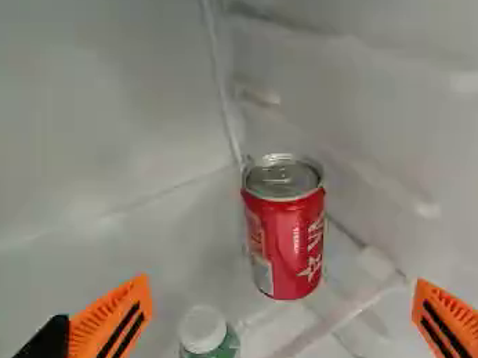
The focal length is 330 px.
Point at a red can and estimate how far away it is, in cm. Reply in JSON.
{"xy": [283, 195], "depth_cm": 19.9}
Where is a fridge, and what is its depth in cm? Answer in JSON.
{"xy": [57, 94], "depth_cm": 30.5}
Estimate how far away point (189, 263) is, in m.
0.46
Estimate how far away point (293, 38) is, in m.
0.26
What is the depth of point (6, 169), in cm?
30.6
